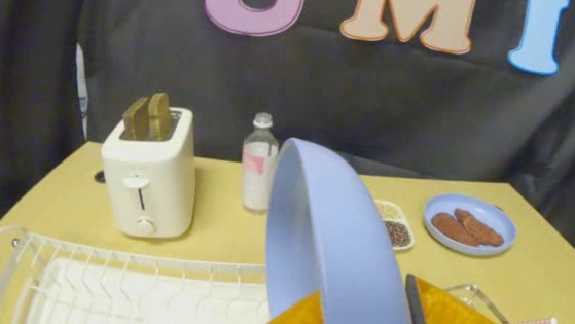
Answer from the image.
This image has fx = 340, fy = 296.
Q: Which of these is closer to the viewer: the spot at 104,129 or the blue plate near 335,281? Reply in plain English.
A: Of the spot at 104,129 and the blue plate near 335,281, the one in front from the camera's view is the blue plate near 335,281.
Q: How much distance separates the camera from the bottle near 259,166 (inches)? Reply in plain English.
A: From where the picture was taken, the bottle near 259,166 is about 23.3 inches away.
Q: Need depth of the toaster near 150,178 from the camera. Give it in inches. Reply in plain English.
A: In this image, the depth of the toaster near 150,178 is roughly 18.4 inches.
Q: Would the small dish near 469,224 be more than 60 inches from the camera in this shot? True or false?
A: False.
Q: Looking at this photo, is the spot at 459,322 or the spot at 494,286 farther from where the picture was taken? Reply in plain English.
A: Between the spot at 459,322 and the spot at 494,286, the more distant from the lens is the spot at 494,286.
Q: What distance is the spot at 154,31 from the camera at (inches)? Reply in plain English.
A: The spot at 154,31 has a depth from the camera of 31.7 inches.
